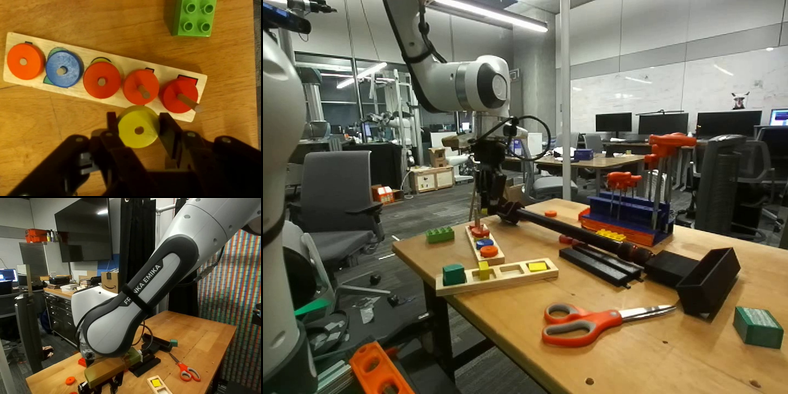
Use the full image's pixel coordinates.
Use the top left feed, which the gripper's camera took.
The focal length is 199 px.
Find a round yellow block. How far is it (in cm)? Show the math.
Location: (130, 136)
Edges: (138, 105), (139, 148)
Span in the image = sqrt((139 - 138)**2 + (148 - 105)**2) = 43 px
Physical span ~ 3.5 cm
Depth = focal length * physical span / span in the image = 199 * 3.5 / 43 = 16.2 cm
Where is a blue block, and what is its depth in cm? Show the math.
Location: (58, 79)
Edges: (60, 86), (69, 51)
Span in the image = sqrt((69 - 60)**2 + (86 - 51)**2) = 36 px
Physical span ~ 3.9 cm
Depth = focal length * physical span / span in the image = 199 * 3.9 / 36 = 21.6 cm
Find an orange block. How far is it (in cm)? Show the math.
Location: (25, 69)
Edges: (7, 55), (44, 67)
Span in the image = sqrt((44 - 7)**2 + (67 - 55)**2) = 39 px
Physical span ~ 3.9 cm
Depth = focal length * physical span / span in the image = 199 * 3.9 / 39 = 19.9 cm
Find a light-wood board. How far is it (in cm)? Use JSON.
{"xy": [115, 100], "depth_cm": 21.8}
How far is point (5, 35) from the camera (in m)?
0.220
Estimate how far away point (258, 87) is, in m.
1.063
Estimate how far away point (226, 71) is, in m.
0.219
